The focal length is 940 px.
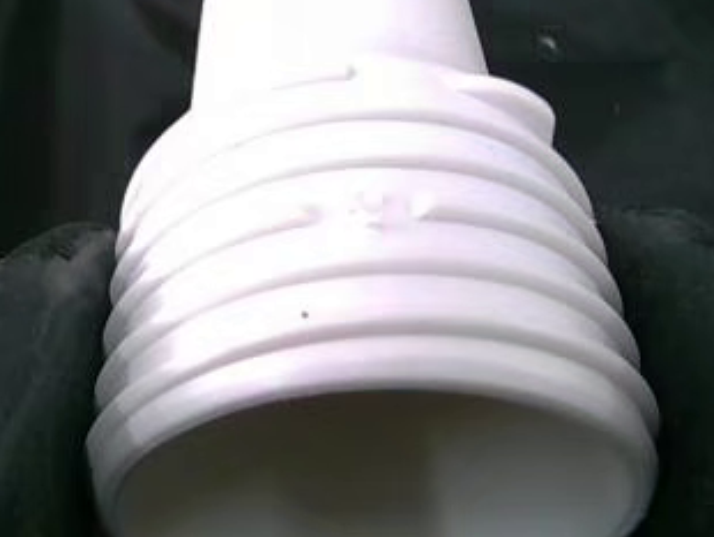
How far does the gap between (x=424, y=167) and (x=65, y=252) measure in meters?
0.032

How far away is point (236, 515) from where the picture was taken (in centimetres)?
8.9

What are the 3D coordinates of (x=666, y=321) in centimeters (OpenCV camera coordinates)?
(2.5, 0.4, 7.9)

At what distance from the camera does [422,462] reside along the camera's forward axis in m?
0.094

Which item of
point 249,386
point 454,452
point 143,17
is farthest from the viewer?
point 143,17

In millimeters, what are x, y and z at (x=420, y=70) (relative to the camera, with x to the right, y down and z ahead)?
(6, -18, 85)

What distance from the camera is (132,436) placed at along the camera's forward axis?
69mm

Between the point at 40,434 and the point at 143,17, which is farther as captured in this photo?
the point at 143,17

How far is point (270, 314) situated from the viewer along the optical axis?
0.218ft

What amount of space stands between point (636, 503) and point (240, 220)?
0.129 feet

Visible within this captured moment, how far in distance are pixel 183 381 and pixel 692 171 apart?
0.483 ft

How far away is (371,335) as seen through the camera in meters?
0.065

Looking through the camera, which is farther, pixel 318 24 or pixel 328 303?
pixel 318 24

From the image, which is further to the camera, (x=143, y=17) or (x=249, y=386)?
(x=143, y=17)

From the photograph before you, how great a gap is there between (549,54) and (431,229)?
0.156 m

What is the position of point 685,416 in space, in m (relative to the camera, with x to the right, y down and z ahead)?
(0.025, 0.011, 0.077)

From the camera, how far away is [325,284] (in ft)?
0.222

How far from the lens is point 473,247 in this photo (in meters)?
0.071

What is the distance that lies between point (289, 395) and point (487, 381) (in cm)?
1.3

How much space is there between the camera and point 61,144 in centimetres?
18.5

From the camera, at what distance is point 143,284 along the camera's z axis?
3.00 inches

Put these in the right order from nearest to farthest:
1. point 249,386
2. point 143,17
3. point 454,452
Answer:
point 249,386 < point 454,452 < point 143,17
